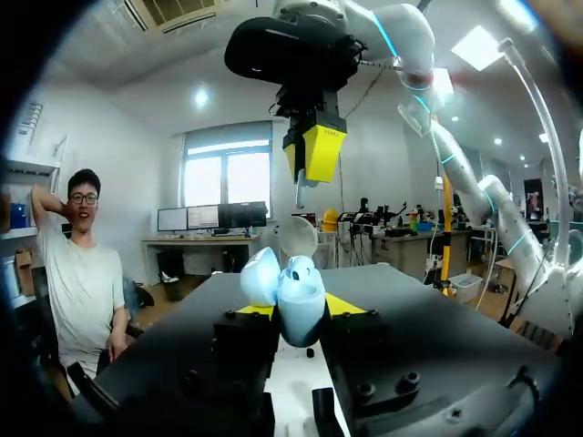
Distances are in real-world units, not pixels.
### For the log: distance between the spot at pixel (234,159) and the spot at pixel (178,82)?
161 cm.

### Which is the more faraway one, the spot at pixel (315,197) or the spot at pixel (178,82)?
The spot at pixel (315,197).

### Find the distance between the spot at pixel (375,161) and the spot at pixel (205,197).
282 cm.

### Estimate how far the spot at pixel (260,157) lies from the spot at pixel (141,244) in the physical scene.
227 cm.

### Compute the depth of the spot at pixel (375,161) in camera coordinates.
280 cm.

